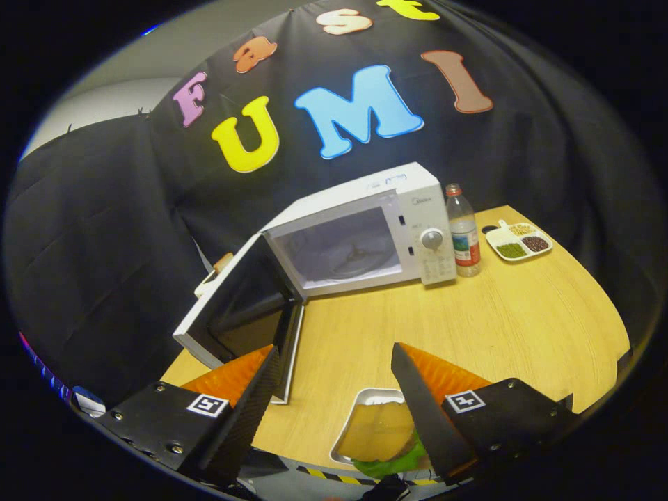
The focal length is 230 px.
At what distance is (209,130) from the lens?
75.7cm

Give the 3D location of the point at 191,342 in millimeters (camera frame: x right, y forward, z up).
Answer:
(-170, 212, -124)

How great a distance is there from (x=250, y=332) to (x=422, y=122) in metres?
0.763

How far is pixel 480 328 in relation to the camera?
306mm

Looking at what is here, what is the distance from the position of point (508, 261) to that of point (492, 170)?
0.383 metres

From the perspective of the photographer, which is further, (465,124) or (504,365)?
(465,124)

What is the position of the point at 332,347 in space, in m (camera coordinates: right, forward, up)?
(-0.002, 0.408, -0.216)

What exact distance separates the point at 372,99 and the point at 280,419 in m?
0.952

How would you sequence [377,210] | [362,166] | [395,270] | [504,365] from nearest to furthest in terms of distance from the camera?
[504,365] → [377,210] → [395,270] → [362,166]

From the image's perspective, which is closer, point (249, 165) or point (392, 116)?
point (392, 116)

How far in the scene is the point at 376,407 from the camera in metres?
0.251

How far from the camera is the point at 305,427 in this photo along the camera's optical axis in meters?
0.254

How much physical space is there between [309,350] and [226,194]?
820mm

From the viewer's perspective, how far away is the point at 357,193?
472 mm

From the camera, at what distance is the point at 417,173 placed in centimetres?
45.6

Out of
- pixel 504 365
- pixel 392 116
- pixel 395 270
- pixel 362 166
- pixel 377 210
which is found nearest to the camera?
pixel 504 365

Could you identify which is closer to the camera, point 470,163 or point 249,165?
point 470,163

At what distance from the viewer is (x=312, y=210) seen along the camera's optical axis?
48.3 centimetres

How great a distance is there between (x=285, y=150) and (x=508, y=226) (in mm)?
784

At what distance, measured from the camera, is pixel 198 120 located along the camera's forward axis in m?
0.741

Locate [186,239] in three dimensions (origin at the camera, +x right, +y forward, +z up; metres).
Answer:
(-0.778, 1.030, 0.074)

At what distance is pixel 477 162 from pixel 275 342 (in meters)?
0.787

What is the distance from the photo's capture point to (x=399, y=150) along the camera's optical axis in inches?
25.16
